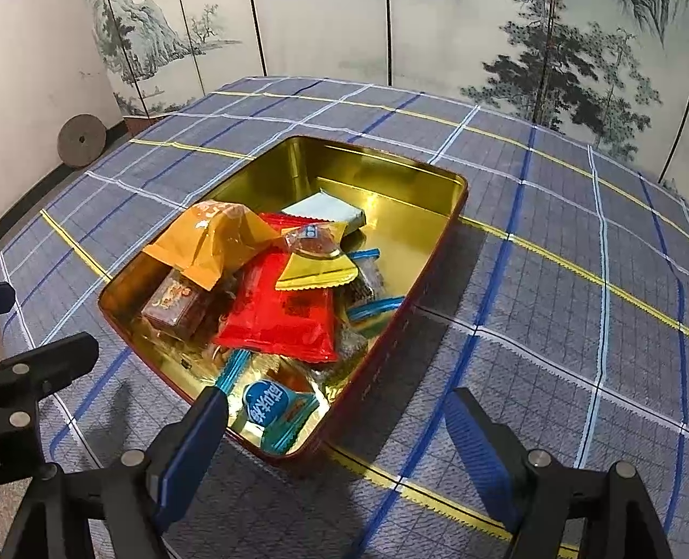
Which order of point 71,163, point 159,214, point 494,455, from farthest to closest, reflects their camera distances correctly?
point 71,163 → point 159,214 → point 494,455

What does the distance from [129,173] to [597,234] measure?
0.607 meters

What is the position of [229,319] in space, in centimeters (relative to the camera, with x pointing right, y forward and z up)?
(-5.9, 16.3, -2.0)

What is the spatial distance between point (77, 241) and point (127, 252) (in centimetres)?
11.4

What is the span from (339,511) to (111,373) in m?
0.187

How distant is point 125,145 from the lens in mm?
488

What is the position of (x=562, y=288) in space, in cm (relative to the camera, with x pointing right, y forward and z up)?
(17.5, 22.6, -0.5)

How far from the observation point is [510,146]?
0.384 m

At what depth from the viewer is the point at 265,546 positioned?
12.5 centimetres

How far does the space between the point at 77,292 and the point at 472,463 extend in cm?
35.1

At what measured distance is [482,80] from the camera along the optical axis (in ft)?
2.619

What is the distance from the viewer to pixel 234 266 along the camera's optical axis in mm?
176

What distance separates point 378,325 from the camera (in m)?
0.205

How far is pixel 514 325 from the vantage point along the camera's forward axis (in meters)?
0.207

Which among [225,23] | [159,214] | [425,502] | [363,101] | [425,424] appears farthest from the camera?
[225,23]

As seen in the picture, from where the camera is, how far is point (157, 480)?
0.058 m

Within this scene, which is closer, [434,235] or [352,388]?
[352,388]

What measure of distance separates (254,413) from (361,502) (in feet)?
0.238

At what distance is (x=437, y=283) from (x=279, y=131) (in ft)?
1.069

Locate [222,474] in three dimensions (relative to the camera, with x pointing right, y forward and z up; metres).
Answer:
(-0.068, 0.153, -0.108)

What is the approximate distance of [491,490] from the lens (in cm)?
6.9

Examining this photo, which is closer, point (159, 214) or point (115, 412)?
point (115, 412)

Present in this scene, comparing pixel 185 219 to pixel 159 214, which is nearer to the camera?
pixel 185 219
